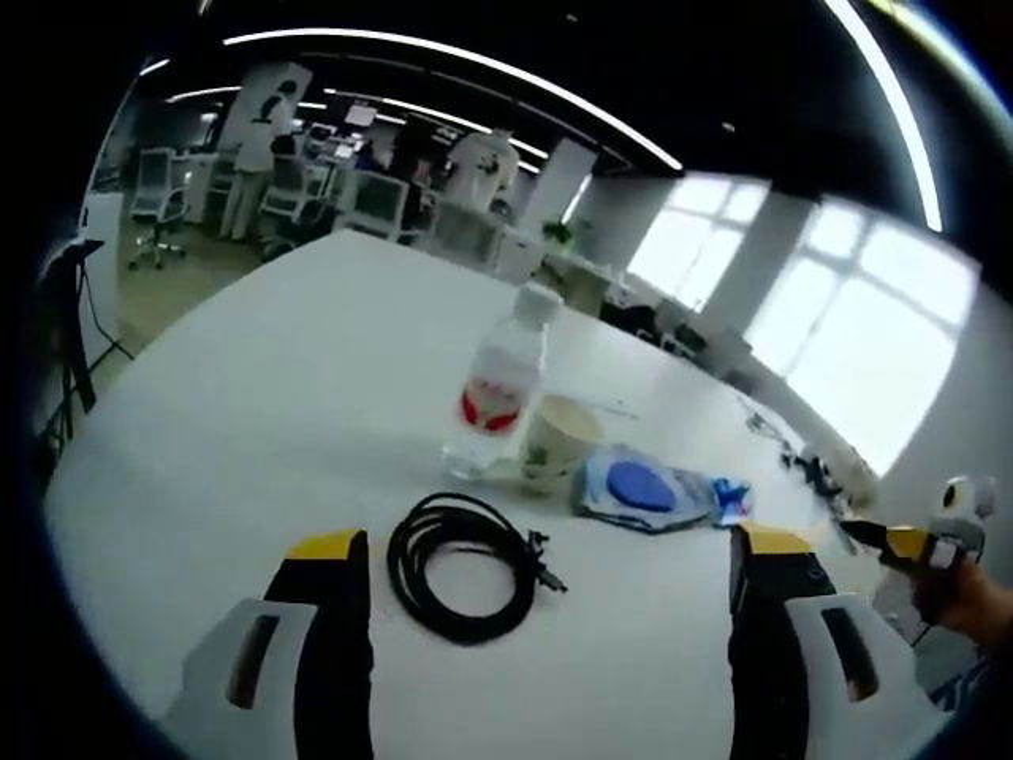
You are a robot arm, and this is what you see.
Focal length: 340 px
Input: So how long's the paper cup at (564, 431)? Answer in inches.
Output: 3.8 inches
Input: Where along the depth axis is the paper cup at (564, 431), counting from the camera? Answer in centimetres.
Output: 28.3 centimetres
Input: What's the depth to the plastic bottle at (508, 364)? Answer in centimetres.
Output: 23.9 centimetres
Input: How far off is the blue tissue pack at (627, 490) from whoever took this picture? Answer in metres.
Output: 0.369 metres
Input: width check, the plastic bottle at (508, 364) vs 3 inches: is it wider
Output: No
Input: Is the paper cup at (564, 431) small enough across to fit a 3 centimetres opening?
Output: No
